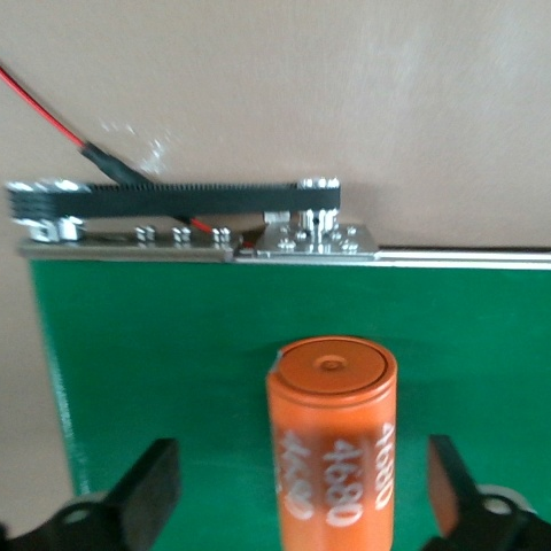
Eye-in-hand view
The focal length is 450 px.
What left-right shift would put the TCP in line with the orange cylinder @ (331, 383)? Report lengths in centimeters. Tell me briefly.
Estimate: 1.0 cm to the right.
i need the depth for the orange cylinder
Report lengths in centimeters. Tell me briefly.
14.4 cm.
